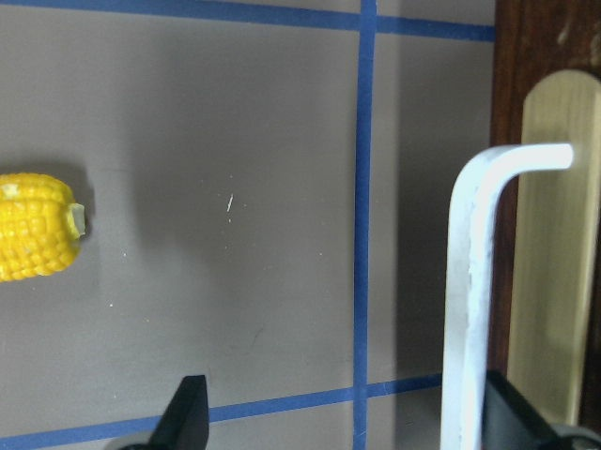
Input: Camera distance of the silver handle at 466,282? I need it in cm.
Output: 12.5 centimeters
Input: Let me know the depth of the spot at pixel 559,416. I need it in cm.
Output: 14.3 centimeters
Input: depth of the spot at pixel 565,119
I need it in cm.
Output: 13.4 centimeters
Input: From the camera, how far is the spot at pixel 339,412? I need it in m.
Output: 0.298 meters
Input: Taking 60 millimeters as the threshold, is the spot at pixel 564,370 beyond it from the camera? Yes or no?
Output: yes
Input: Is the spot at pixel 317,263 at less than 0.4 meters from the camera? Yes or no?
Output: yes
